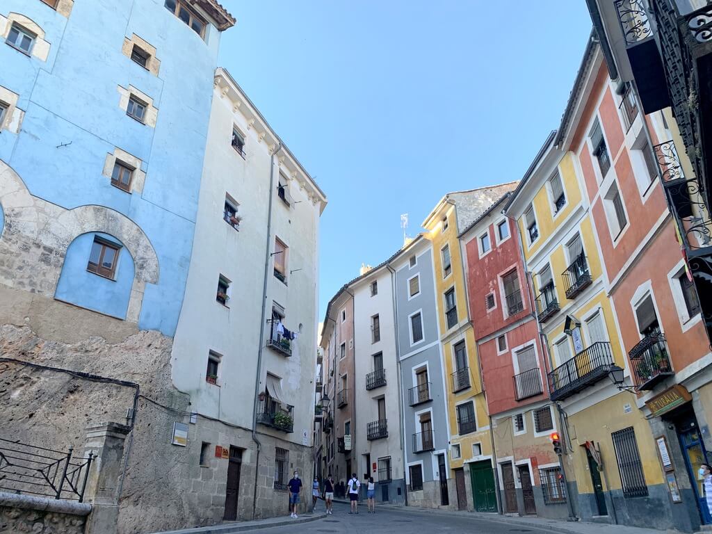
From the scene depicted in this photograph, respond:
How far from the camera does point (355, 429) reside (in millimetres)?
35344

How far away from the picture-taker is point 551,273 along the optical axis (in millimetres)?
21062

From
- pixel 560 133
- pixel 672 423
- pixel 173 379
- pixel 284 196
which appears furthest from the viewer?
pixel 284 196

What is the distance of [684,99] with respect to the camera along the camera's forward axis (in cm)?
842

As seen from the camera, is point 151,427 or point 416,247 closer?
point 151,427

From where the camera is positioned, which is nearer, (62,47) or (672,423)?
(672,423)

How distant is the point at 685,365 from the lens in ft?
40.1

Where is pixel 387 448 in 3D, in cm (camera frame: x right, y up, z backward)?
(187, -1076, -3170)

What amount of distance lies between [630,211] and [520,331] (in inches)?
356

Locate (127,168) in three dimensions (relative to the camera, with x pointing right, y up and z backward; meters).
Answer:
(-7.58, 3.27, -17.78)

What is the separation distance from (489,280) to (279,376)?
1088cm

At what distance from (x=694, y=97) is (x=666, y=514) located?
10.6 metres

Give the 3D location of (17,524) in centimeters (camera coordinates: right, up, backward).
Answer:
(-534, -406, -845)

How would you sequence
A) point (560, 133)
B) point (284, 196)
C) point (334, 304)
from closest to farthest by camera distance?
point (560, 133), point (284, 196), point (334, 304)

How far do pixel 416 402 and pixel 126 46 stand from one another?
22108 millimetres

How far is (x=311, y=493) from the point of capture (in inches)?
886

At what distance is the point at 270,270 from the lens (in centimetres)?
2320

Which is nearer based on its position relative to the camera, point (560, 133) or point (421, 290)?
point (560, 133)

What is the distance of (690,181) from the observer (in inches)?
425

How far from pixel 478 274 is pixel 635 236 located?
12.3m

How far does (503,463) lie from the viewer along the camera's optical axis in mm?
22969

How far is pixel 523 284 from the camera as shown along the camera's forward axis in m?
23.0

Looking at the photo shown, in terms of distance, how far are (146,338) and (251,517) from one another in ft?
24.0
